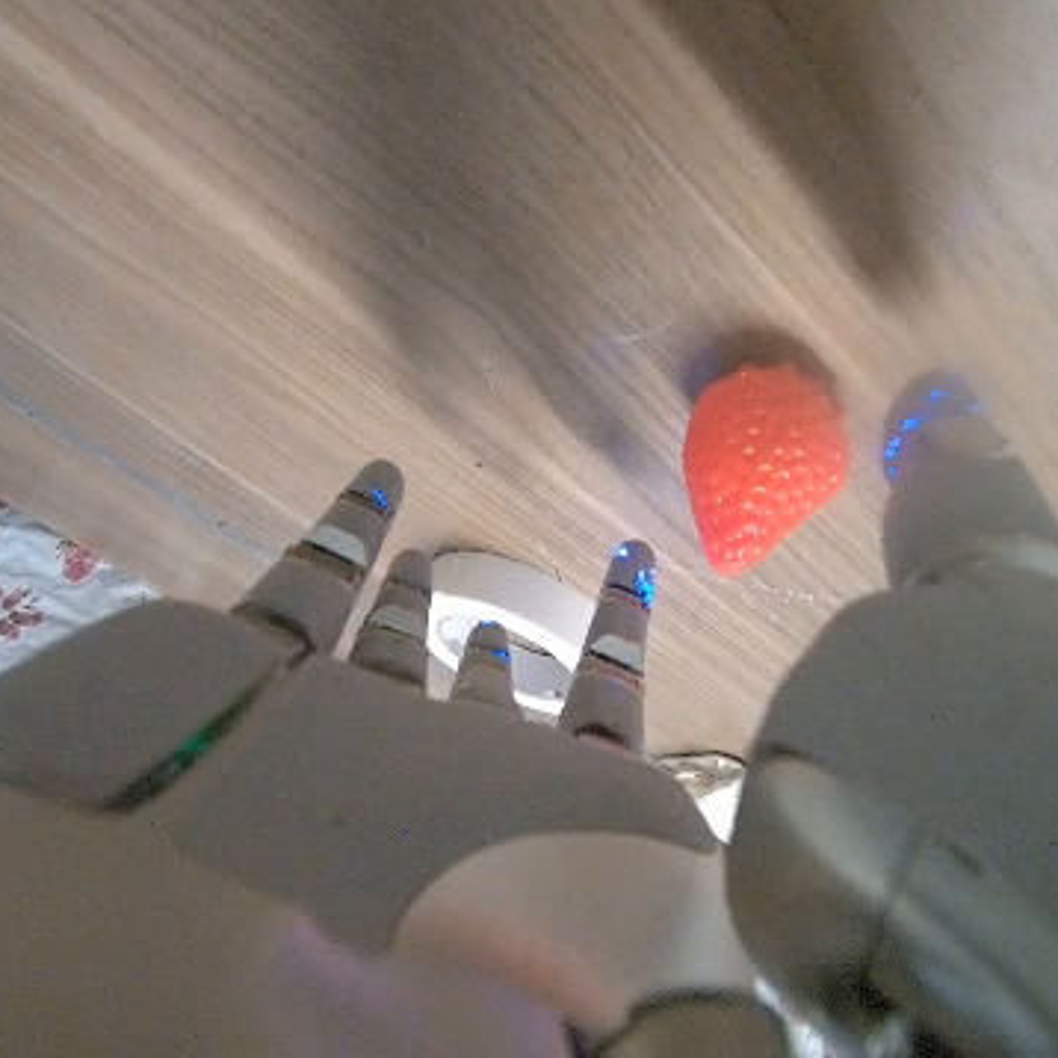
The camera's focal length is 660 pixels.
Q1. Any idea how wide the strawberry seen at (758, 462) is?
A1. Roughly 40 millimeters

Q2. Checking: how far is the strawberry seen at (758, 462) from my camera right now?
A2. Roughly 149 millimeters

